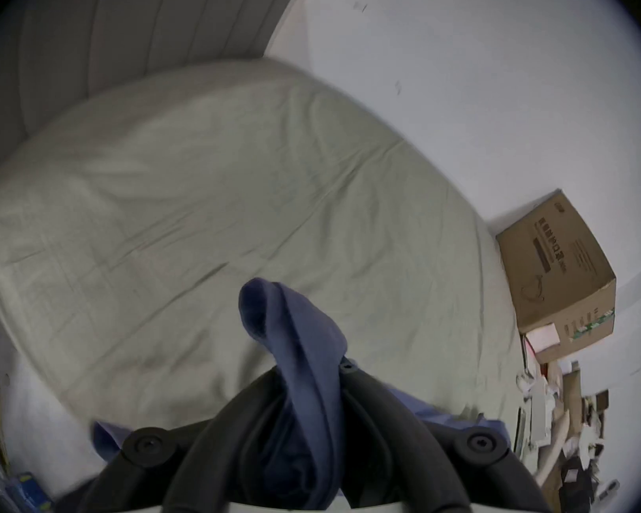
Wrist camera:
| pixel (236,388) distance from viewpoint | 196 mm. |
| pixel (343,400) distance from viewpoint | 76 mm. |
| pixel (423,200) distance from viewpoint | 670 mm. |
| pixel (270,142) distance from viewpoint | 430 mm. |
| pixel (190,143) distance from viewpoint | 329 mm. |
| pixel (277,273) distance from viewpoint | 290 mm. |
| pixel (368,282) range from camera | 360 mm. |
